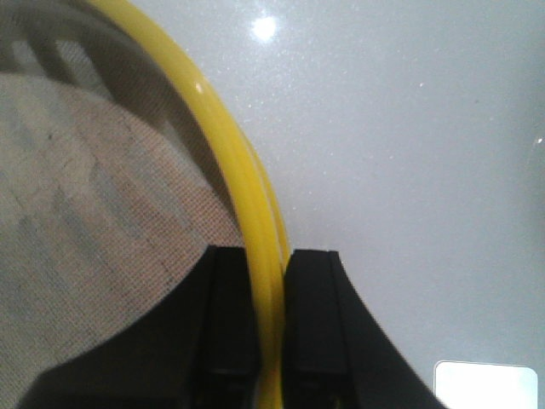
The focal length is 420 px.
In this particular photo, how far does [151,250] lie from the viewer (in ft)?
0.55

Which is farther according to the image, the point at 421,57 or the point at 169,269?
the point at 421,57

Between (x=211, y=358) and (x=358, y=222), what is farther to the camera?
(x=358, y=222)

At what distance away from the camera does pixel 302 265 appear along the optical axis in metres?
0.11

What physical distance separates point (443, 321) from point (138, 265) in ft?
0.42

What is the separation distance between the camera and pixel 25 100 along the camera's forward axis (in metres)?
0.17

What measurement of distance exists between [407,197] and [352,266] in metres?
0.04

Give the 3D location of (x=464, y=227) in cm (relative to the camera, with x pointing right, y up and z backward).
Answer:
(8.3, -1.8, -18.2)

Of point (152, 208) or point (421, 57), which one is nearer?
point (152, 208)

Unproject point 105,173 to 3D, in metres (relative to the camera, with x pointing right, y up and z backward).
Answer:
(-0.069, 0.005, -0.171)

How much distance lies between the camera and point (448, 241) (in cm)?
18.1

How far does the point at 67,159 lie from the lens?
0.565ft

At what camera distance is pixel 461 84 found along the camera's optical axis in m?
0.19

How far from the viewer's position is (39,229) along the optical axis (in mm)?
171

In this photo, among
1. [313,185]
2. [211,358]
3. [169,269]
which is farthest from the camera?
[313,185]

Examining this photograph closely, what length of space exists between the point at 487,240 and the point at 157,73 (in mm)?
154

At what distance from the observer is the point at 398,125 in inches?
7.45

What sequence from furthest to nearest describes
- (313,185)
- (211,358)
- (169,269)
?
(313,185) → (169,269) → (211,358)

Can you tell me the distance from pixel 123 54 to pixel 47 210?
70 millimetres

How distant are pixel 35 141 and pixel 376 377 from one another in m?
0.16

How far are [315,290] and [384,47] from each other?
138 mm

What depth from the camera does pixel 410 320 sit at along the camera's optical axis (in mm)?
177

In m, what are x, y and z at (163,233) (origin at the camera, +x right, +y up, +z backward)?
(-0.043, -0.019, -0.166)
